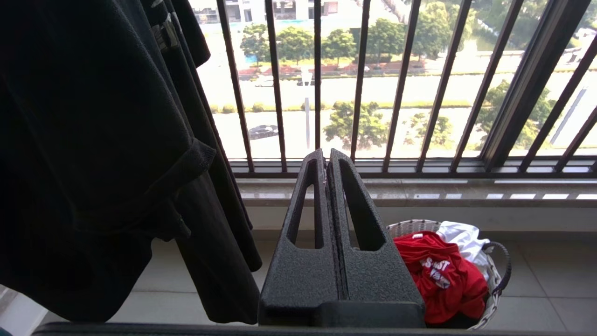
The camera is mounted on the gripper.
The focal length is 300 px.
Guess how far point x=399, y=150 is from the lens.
Around 45.1 in.

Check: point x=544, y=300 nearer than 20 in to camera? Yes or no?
No.

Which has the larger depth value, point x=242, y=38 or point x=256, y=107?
Point x=256, y=107.

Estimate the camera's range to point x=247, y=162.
Around 45.9 in.

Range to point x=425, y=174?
Around 45.0 in.

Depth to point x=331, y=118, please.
Around 41.4 in.

